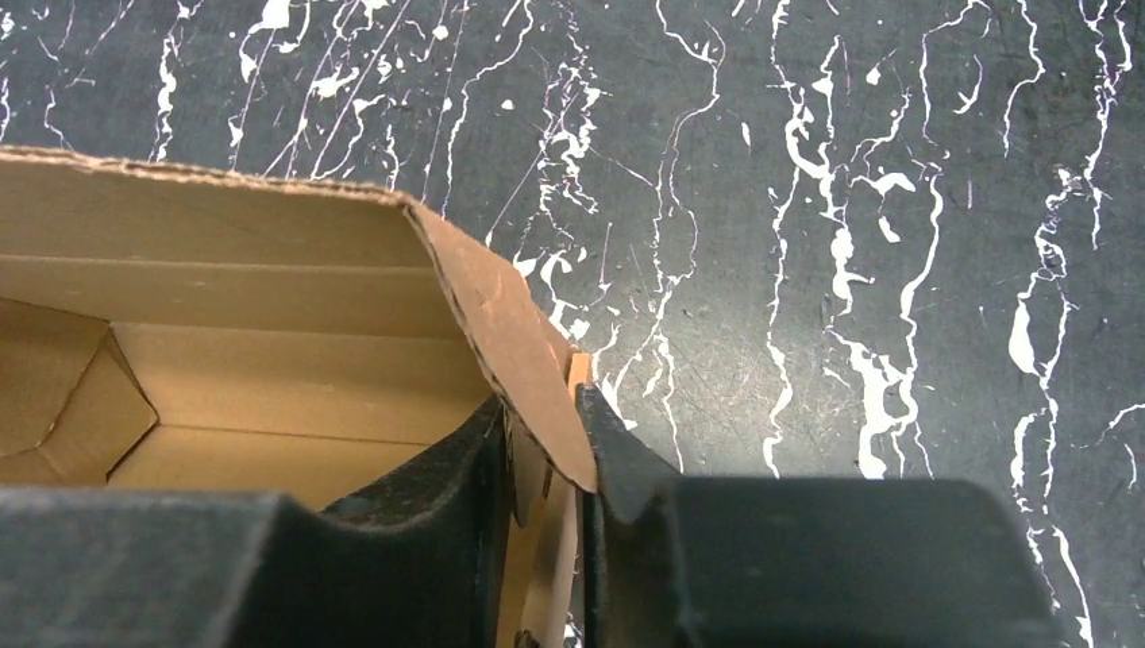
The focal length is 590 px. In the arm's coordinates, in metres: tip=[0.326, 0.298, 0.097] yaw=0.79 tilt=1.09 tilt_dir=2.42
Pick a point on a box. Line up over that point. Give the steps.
Box: pixel (263, 330)
Where the gripper would land: (573, 418)
Error right in the picture: about -0.103 m
Error up in the picture: about 0.029 m
Picture right, in the arm's axes = (cos(yaw), sin(yaw)) = (cos(0.79), sin(0.79)) = (0.704, 0.710)
Picture up, in the arm's axes = (-sin(yaw), cos(yaw)) = (-0.710, 0.704)
Move = error right * picture right + error up * picture up = -0.103 * (0.704, 0.710) + 0.029 * (-0.710, 0.704) = (-0.093, -0.053) m
Goal = tip + move = (0.326, 0.298) + (-0.093, -0.053) = (0.233, 0.245) m
Length of the move = sqrt((-0.093)^2 + (-0.053)^2) = 0.107 m
Lined up already (within 0.02 m)? 0.107 >= 0.02, so no
